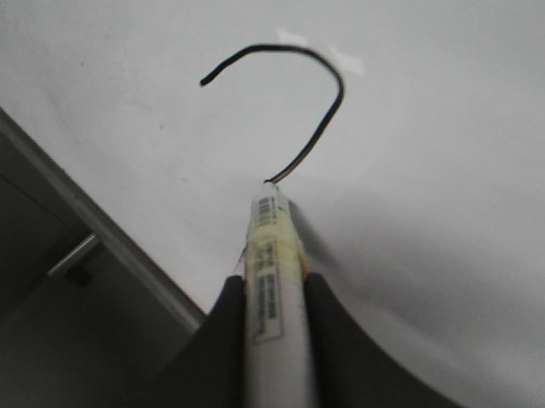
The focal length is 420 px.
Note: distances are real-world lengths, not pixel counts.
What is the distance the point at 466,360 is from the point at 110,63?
21.8 cm

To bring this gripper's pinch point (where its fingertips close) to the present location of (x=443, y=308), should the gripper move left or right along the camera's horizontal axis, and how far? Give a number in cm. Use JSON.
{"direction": "right", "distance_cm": 5.5}

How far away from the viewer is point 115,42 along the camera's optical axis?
22.2cm

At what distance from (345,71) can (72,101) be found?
0.191m

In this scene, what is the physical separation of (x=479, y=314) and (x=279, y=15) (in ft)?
0.413

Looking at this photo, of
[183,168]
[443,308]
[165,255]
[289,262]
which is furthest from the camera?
[165,255]

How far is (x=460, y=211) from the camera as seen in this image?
0.131 meters

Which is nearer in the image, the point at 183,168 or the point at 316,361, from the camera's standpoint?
the point at 316,361

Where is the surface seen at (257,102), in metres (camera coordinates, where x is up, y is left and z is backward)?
(0.038, 0.008, -0.173)

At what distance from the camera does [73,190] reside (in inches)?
11.30

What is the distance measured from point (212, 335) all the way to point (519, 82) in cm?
10.4

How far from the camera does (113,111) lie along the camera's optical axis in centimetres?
23.7

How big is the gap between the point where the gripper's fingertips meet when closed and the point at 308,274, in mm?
13

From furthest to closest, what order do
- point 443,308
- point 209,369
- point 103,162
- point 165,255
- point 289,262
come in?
point 103,162
point 165,255
point 443,308
point 289,262
point 209,369

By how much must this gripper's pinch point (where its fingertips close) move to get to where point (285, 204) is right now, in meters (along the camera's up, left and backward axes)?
(0.029, -0.003, -0.031)

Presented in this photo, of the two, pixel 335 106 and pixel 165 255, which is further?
pixel 165 255

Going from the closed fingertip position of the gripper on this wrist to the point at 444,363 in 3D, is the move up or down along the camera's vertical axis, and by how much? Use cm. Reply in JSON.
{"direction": "down", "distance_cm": 2.6}

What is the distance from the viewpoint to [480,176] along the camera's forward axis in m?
0.126

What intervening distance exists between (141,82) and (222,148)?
6.3 centimetres

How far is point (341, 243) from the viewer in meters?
0.161

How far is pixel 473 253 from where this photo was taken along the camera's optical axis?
131 mm

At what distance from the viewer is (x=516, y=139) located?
11.8 cm

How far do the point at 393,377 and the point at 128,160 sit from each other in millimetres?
205

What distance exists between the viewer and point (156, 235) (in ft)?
0.773

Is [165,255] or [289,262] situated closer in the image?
[289,262]

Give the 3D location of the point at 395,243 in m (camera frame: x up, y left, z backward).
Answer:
(-0.017, -0.042, -0.147)

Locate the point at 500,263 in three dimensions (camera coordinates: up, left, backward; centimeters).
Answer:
(-2.0, -6.8, -12.7)
